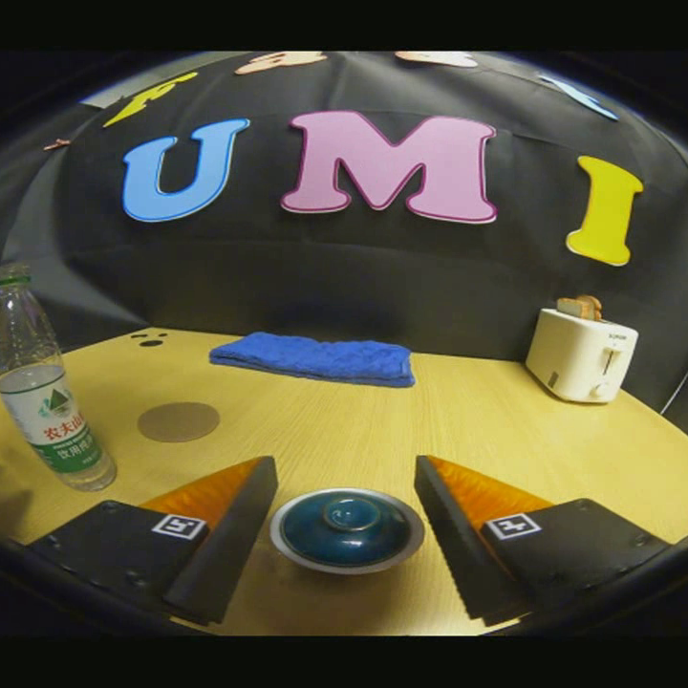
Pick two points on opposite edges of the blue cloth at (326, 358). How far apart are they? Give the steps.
Physical size: about 36.5 cm
Edge pixels: (213, 349), (410, 366)
Apparent size = sqrt((410 - 213)^2 + (366 - 349)^2) = 198 px
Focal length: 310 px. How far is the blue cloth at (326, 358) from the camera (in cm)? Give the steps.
Depth = focal length * physical size / apparent size = 310 * 36.5 / 198 = 57.1 cm
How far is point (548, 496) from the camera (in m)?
0.215
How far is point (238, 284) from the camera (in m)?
0.612
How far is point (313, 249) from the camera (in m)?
0.553
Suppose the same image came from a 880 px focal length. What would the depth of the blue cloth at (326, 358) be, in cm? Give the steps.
Depth = focal length * physical size / apparent size = 880 * 36.5 / 198 = 162.2 cm
